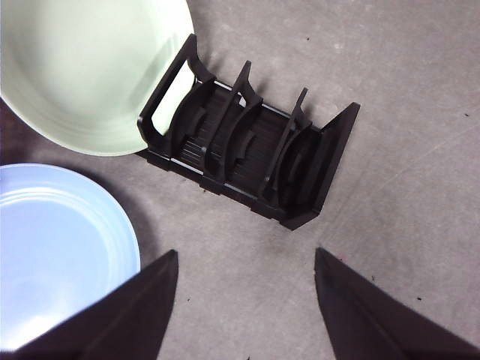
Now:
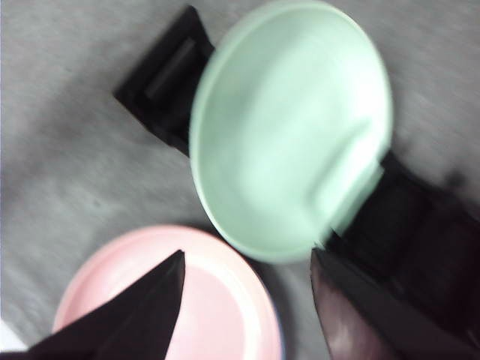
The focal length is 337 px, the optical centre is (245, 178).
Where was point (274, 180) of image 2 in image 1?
[89, 82]
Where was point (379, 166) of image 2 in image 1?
[194, 75]
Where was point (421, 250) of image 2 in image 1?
[237, 142]
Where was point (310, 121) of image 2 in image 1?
[121, 29]
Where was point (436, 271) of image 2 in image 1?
[251, 157]
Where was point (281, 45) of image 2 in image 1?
out of view
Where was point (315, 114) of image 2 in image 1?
[124, 22]
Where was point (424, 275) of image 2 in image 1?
[241, 161]
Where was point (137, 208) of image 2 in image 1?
out of view
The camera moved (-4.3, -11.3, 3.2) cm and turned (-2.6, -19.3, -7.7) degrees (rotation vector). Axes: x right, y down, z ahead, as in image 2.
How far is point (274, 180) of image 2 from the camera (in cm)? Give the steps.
Match in image 1: (89, 82)
Lens distortion: small
Without the rotation = (89, 82) rotated by (2.6, 19.3, 7.7) degrees = (225, 63)
Disparity in y = 63 − 180 = -117 px
Pixels from centre = 63 − 178 = -115 px
Depth = (focal length × move down − pixels from centre × move ahead) ÷ disparity = (337 × (-11.3) − (-115) × 3.2) ÷ (-117) = (-3808.1 − (-368)) ÷ (-117) = -3440.1 ÷ (-117) = 29.4 cm
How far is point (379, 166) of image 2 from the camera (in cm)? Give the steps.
Match in image 1: (194, 75)
Lens distortion: small
Without the rotation = (194, 75) rotated by (2.6, 19.3, 7.7) degrees = (324, 58)
Disparity in y = 58 − 166 = -108 px
Pixels from centre = 58 − 178 = -120 px
Depth = (focal length × move down − pixels from centre × move ahead) ÷ disparity = (337 × (-11.3) − (-120) × 3.2) ÷ (-108) = (-3808.1 − (-384)) ÷ (-108) = -3424.1 ÷ (-108) = 31.7 cm
